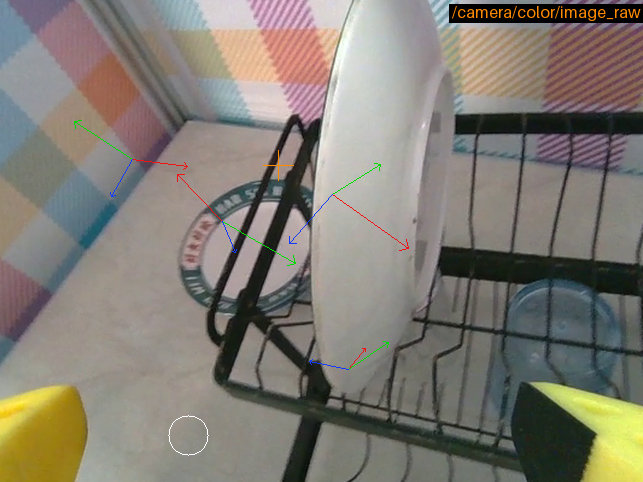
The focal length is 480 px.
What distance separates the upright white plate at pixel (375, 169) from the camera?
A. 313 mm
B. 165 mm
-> B.
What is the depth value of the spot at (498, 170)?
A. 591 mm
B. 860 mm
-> A.
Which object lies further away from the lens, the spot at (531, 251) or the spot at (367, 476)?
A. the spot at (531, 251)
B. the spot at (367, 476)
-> A.
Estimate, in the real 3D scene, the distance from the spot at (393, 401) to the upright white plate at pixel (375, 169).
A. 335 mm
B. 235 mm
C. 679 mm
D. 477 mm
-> A.
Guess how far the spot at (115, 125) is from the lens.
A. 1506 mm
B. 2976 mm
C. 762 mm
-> C.
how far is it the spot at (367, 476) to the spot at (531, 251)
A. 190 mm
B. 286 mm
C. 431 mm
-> B.
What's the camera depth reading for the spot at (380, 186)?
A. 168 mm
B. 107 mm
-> A.
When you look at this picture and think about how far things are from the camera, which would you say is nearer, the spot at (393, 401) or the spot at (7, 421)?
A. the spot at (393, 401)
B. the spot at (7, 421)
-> B.
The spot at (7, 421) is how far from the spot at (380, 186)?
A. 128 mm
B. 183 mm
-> A.
